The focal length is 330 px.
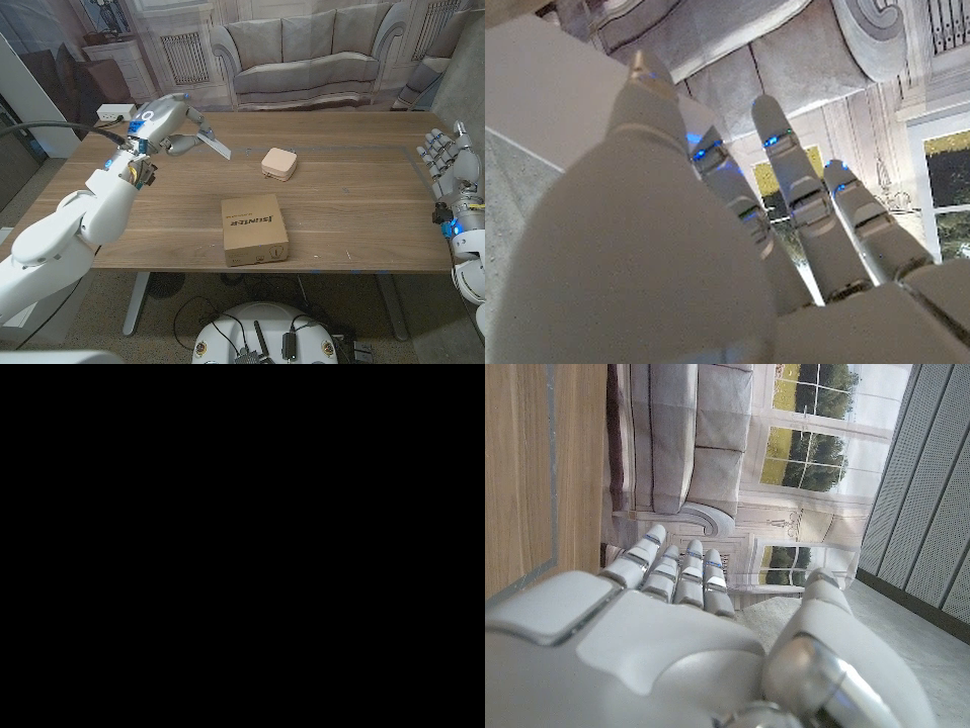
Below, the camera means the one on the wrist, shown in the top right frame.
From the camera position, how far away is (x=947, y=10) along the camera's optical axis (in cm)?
50.7

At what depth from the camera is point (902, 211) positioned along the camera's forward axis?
2.048 ft

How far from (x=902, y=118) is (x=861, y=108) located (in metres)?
0.075

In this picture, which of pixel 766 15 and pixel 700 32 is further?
pixel 700 32

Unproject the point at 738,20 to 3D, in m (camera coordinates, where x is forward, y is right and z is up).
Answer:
(0.659, 0.025, 0.277)

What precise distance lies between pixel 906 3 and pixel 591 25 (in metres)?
0.696

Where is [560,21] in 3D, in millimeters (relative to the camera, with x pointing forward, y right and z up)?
(913, -414, 365)

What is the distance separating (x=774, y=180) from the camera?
72.3cm

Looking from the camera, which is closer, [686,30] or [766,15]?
[766,15]

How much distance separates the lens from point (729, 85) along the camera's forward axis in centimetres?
70.6

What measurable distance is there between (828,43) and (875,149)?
0.199 metres

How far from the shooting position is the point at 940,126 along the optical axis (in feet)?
1.800

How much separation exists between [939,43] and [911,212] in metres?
0.271

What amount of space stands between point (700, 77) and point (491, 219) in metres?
0.643

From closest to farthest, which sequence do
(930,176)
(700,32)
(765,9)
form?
(930,176) → (765,9) → (700,32)

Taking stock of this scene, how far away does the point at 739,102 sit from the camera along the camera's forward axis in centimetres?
70.3

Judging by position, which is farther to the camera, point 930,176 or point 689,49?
point 689,49

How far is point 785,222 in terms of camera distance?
739 millimetres

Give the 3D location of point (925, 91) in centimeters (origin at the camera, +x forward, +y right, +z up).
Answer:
(54.9, 33.4, 13.9)

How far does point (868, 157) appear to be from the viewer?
2.074ft

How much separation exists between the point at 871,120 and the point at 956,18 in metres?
0.180

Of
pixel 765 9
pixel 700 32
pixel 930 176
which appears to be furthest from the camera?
pixel 700 32

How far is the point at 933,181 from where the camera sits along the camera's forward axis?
0.578 m
